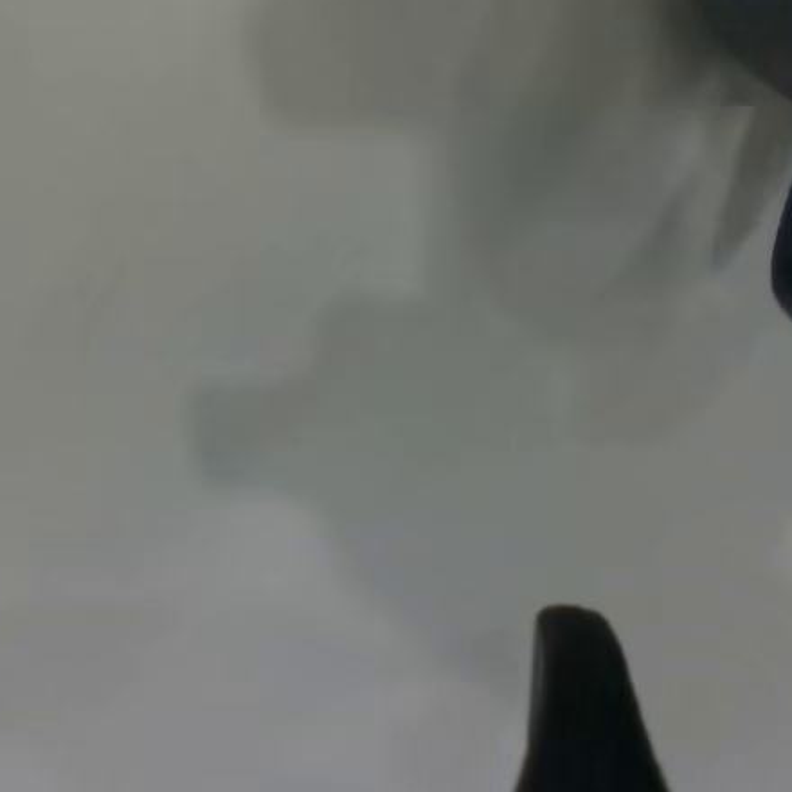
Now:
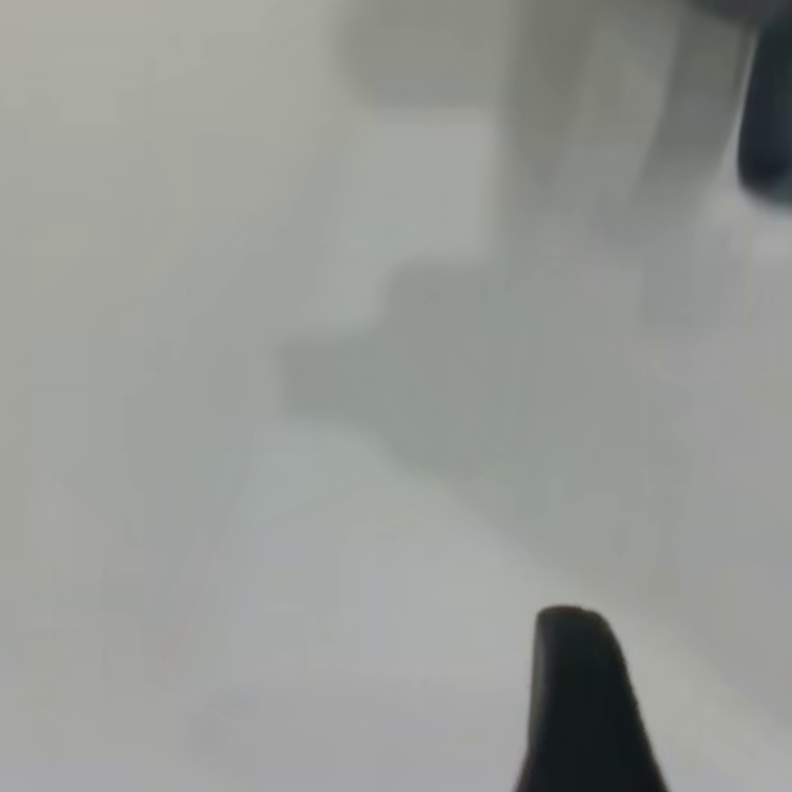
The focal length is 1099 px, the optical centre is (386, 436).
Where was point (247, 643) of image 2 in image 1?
[198, 98]
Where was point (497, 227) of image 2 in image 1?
out of view
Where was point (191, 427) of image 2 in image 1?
out of view
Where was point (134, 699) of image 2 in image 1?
[13, 150]
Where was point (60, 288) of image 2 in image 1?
out of view
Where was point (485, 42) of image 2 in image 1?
out of view
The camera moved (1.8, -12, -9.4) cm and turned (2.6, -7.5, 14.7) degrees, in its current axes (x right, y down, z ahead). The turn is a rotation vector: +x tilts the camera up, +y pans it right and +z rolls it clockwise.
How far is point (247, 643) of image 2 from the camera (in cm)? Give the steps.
In image 1: (198, 98)
Lens distortion: small
Without the rotation = (198, 98) rotated by (-2.6, 7.5, -14.7) degrees = (273, 196)
Parallax in y = 196 - 643 = -447 px
Pixels from centre = 196 - 436 = -240 px
Depth = (focal length * move down - pixels from centre * move ahead) / parallax = (1099 * (-12) - (-240) * (-9.4)) / (-447) = (-13188 - 2256) / (-447) = -15444 / (-447) = 34.6 cm
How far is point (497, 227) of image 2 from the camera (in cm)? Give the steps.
In image 1: out of view, so can't triangulate
Depth by eye: about 29.4 cm
